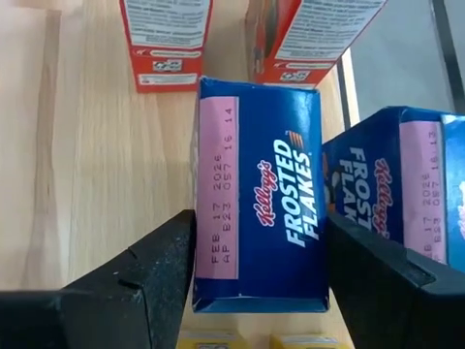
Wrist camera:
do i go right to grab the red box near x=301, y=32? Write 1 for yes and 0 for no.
1
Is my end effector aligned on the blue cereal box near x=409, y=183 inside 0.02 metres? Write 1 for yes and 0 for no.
0
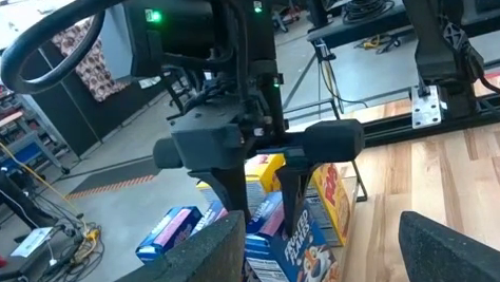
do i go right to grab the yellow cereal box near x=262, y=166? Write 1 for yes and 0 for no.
0
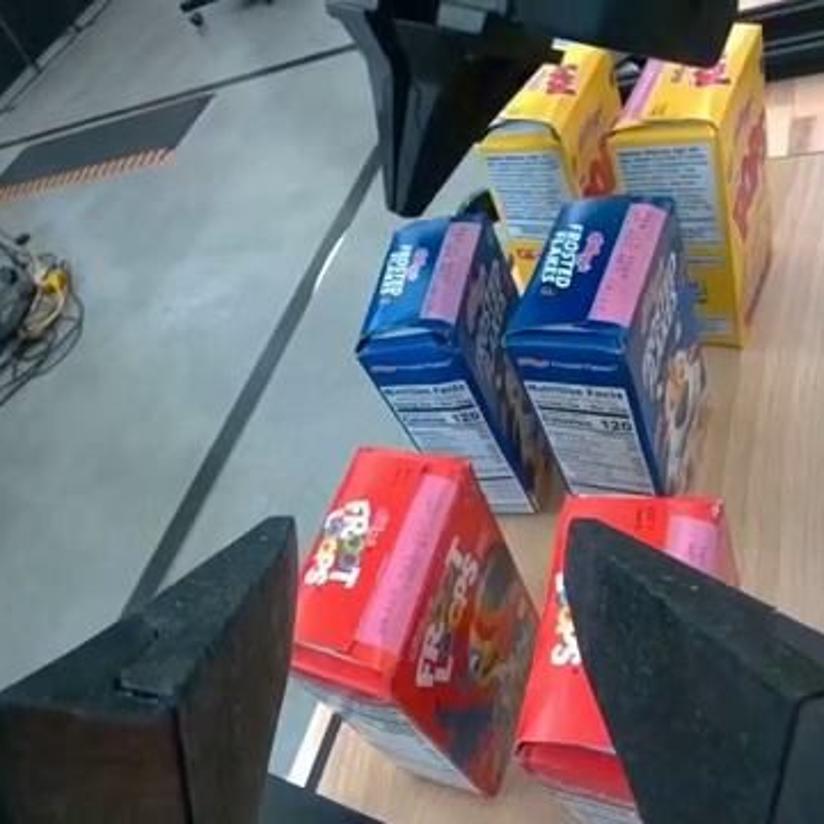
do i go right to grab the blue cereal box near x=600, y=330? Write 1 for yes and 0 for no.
1
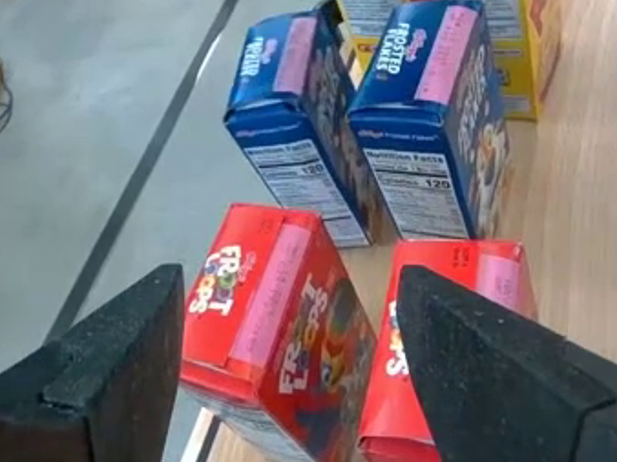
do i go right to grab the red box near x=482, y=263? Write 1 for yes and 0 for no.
1
